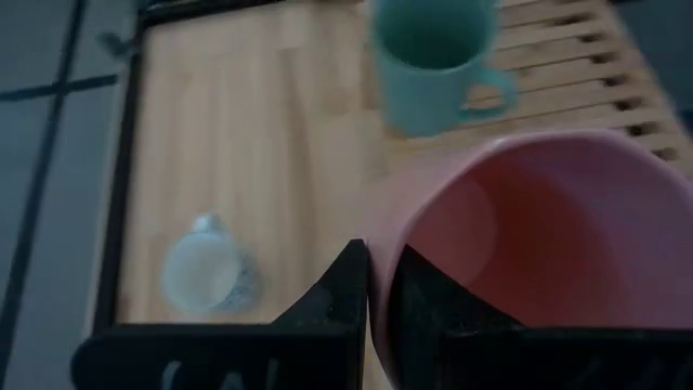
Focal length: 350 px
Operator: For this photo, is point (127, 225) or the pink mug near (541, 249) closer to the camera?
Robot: pink mug near (541, 249)
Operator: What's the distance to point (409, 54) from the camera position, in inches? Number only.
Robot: 12.4
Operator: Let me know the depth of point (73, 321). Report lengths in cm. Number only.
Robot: 133.5
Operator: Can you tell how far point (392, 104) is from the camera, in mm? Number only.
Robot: 289
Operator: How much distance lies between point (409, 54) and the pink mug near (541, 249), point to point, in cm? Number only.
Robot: 22.7
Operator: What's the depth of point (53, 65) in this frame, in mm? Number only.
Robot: 1849
